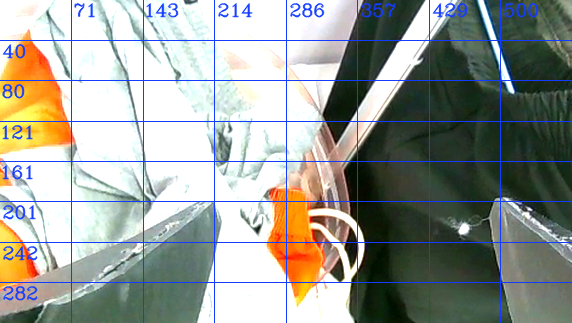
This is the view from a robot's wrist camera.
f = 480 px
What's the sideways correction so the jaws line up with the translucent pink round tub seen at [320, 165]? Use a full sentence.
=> The horizontal offset in the image from the tool tip to the translucent pink round tub seen at [320, 165] is 38 mm to the left.
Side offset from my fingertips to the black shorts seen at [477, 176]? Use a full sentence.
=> The lateral shift required before the jaws line up with the black shorts seen at [477, 176] is 86 mm to the right.
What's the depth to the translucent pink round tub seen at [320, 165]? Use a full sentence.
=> The depth of the translucent pink round tub seen at [320, 165] is 500 mm.
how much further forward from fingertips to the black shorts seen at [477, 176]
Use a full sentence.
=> The fingertips would draw even with the black shorts seen at [477, 176] after a forward move of 120 mm.
